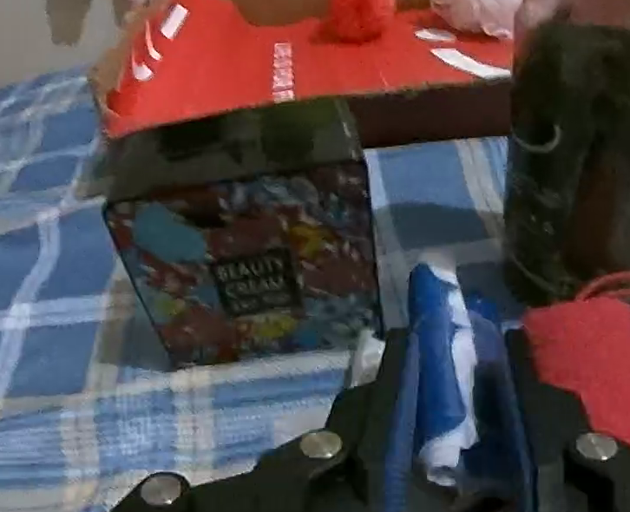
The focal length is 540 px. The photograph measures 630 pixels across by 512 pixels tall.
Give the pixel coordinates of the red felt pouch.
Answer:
(599,373)

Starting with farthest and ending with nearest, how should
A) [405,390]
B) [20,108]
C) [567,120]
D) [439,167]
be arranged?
1. [20,108]
2. [439,167]
3. [567,120]
4. [405,390]

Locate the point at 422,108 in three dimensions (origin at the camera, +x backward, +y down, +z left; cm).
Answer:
(-21.9, -6.3, -4.5)

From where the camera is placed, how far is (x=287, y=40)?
410 mm

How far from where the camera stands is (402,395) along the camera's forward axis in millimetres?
95

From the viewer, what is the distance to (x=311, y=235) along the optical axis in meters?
0.137

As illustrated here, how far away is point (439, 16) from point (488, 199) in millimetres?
279

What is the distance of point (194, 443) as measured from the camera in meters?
0.144

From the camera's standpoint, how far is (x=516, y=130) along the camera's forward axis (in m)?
0.143

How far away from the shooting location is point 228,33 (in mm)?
388

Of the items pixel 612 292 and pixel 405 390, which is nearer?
pixel 405 390

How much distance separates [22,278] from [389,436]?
7.69 inches

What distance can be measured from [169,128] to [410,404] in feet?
0.340

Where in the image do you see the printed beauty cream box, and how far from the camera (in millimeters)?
(247, 252), 138 millimeters

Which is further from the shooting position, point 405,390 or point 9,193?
point 9,193

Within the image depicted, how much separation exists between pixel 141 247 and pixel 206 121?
0.140ft

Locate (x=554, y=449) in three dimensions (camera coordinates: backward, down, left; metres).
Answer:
(-0.076, 0.032, -0.037)

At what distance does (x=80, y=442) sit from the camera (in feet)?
0.478

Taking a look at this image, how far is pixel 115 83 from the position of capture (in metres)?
0.226
